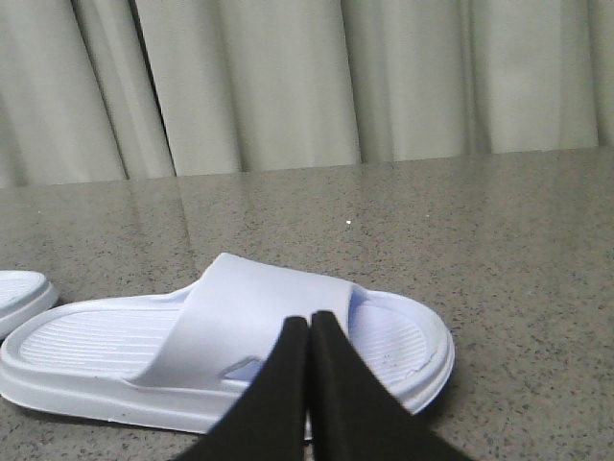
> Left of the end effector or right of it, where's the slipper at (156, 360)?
left
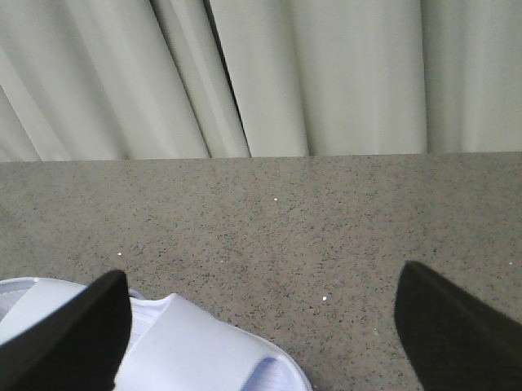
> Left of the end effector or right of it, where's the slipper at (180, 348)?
left
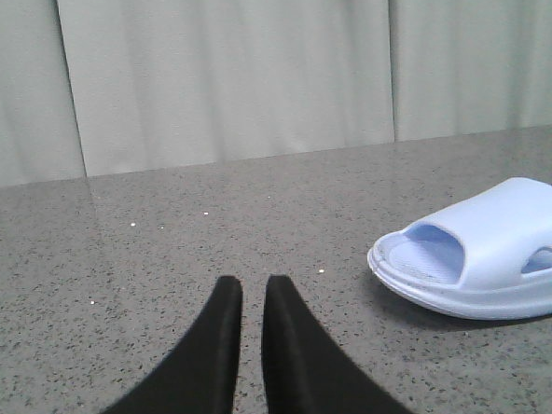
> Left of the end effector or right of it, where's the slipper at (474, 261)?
right
